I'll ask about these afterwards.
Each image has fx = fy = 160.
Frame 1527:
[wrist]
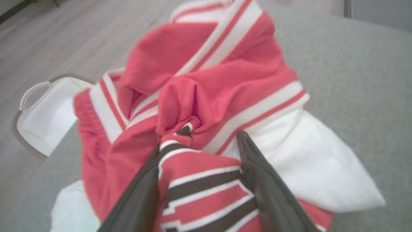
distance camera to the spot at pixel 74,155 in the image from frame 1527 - 166 mm
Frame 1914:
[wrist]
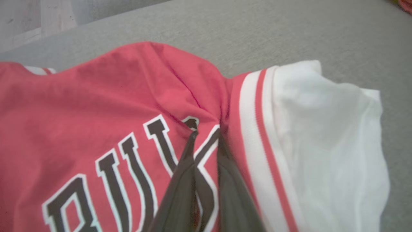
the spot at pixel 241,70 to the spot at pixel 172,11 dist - 115 mm
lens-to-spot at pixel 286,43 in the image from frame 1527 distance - 208 mm
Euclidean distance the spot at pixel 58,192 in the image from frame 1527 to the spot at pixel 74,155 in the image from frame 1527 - 38 mm
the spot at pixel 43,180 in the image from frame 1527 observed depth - 158 mm
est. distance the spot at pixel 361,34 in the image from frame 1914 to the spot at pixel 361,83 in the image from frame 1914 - 92 mm
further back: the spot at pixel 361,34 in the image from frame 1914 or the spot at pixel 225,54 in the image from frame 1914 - The spot at pixel 361,34 in the image from frame 1914
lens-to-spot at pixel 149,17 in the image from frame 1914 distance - 172 mm
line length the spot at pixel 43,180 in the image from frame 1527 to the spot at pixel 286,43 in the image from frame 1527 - 330 mm
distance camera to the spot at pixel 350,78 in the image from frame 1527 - 172 mm
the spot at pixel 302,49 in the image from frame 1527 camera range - 201 mm
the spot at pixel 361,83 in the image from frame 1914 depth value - 147 mm
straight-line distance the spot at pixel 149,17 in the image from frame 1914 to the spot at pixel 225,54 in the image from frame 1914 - 100 mm
